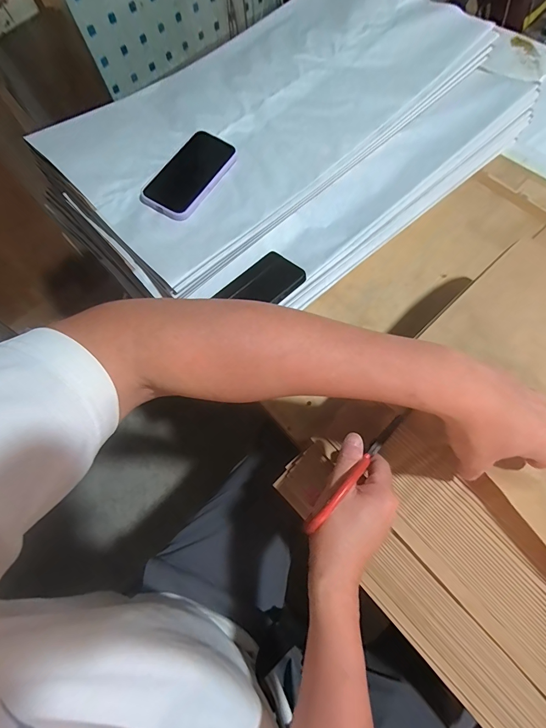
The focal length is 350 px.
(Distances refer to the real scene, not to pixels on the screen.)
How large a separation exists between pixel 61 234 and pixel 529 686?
1587 mm

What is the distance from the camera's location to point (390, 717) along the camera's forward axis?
1.394ft

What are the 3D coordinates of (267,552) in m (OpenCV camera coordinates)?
(-0.008, 0.278, 0.516)

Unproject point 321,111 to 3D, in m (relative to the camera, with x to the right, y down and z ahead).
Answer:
(0.077, -0.399, 0.551)

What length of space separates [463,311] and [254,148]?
39.7cm

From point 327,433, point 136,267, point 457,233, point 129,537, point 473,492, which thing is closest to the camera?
point 473,492

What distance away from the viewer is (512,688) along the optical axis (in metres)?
0.35

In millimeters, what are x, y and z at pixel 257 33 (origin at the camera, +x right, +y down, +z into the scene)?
(-28, -605, 640)

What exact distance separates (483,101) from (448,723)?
90.1 cm

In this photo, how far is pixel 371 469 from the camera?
13.47 inches

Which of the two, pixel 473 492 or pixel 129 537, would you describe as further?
pixel 129 537

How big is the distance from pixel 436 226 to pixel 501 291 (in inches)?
10.73

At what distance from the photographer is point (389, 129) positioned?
555 mm

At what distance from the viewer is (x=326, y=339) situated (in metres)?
0.24

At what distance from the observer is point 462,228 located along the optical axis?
1.974 ft

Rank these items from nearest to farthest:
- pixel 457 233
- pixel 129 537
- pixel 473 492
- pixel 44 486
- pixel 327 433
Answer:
pixel 44 486, pixel 473 492, pixel 327 433, pixel 457 233, pixel 129 537

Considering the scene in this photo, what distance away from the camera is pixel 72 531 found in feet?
3.45

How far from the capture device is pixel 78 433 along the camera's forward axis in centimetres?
19.6

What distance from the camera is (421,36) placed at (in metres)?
0.59

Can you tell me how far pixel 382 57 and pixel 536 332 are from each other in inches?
20.87

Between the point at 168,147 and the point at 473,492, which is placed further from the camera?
the point at 168,147

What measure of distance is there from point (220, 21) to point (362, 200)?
4.120 feet

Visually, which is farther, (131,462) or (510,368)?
(131,462)
